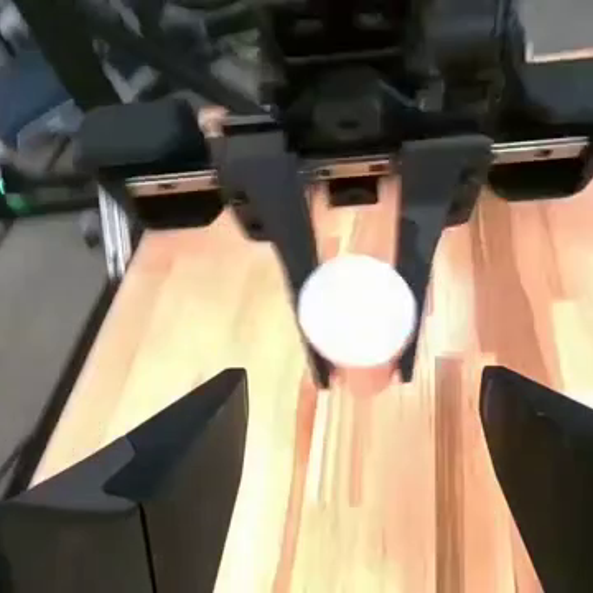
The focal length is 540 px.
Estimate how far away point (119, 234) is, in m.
0.561
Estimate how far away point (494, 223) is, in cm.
47.3
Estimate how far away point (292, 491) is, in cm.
36.1
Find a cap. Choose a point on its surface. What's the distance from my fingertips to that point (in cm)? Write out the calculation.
Where the fingertips would meet: pixel (372, 387), depth ≈ 10.9 cm
Cap: pixel (356, 308), depth ≈ 12.4 cm
Ahead = object depth − fingertip depth = 12.4 − 10.9 = 1.5 cm
Right of the fingertips ≈ -0.2 cm
Down from the fingertips ≈ -1.6 cm
Total distance = √(ahead² + right² + down²) = √(1.5² + (-0.2)² + (-1.6)²) = 2.2 cm
